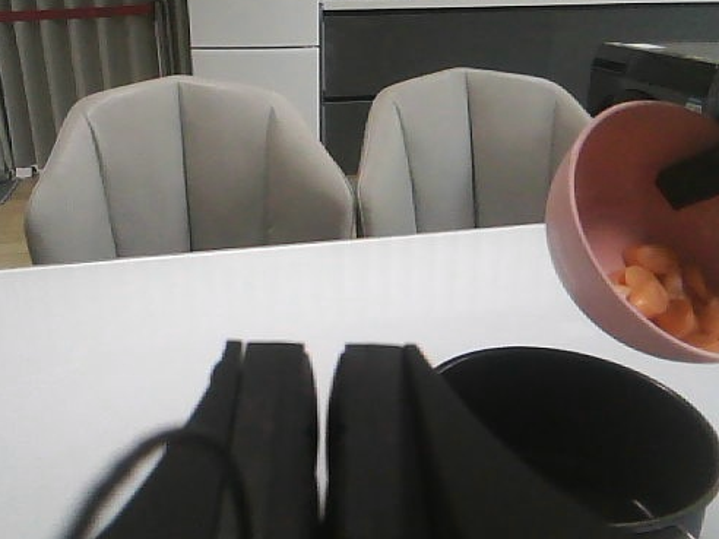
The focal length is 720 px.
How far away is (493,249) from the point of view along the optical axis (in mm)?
892

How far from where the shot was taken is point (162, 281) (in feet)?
2.600

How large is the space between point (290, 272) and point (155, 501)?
74.9 cm

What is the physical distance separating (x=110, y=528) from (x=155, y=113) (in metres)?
1.057

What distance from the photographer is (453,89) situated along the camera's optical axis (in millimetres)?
1202

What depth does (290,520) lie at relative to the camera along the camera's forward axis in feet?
0.254

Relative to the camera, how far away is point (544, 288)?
79.6cm

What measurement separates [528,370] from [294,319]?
0.282 m

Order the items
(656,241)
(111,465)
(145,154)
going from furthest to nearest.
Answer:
(145,154)
(111,465)
(656,241)

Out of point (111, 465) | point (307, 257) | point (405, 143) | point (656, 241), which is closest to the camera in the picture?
point (656, 241)

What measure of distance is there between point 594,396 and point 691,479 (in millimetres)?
82

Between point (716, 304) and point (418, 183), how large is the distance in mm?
809

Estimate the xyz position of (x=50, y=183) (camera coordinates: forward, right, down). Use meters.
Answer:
(0.944, -0.414, -0.115)

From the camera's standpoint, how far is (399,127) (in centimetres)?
114.3

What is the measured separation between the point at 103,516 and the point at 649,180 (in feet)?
1.277

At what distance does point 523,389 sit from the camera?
0.506m

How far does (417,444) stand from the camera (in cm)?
9.1

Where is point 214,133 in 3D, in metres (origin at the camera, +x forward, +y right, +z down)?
(1.081, -0.222, -0.208)

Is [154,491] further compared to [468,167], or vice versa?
[468,167]

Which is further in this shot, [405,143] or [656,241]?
[405,143]

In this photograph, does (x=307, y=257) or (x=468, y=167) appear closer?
(x=307, y=257)

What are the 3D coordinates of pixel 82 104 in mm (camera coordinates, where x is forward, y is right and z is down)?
(1030, -406, -242)

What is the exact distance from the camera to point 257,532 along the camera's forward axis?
7.5 cm
